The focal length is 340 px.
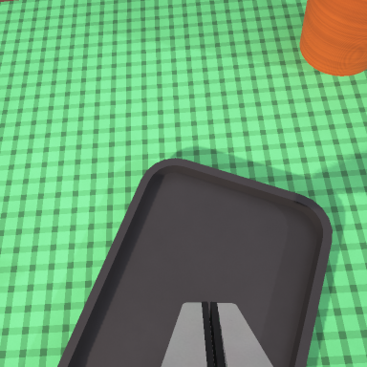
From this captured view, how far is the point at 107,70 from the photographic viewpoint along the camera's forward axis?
0.879 feet

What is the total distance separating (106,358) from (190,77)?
201 mm

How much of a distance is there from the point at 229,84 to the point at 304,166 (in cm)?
8.4

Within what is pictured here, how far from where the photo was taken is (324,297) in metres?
0.194

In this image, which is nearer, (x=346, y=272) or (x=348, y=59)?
(x=346, y=272)

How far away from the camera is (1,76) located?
27.2cm

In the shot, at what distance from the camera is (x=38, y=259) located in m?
0.212

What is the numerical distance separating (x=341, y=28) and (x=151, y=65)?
13.7cm

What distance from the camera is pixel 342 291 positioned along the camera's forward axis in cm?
19.5

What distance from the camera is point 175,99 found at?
0.831ft

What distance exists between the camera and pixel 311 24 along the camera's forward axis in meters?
0.232

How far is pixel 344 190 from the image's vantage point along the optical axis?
21.8 cm

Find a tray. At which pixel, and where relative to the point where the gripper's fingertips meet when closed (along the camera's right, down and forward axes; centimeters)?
(204, 259), offset (0.4, -0.1, 7.7)

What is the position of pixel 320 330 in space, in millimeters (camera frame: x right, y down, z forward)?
(76, 82, 188)

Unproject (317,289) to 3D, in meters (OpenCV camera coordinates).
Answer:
(0.073, 0.058, 0.183)

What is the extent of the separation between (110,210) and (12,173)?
3.10 inches
